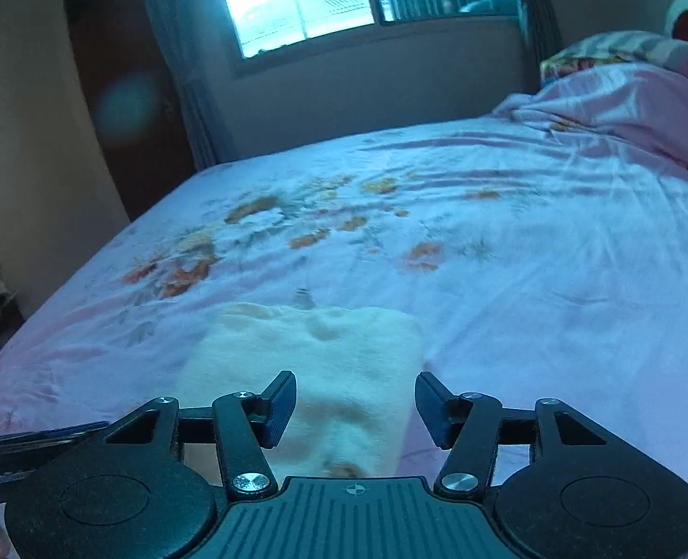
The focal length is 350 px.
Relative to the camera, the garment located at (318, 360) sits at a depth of 26.5 cm.
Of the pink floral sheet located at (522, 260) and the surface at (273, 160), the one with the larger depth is the surface at (273, 160).
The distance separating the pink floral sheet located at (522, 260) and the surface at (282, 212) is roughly 44.2 cm.
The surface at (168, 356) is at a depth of 36.4 cm.
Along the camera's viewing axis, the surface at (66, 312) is 55.9 cm out.
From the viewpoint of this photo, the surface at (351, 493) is 5.4 cm away.
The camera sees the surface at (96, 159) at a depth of 218.0 cm.
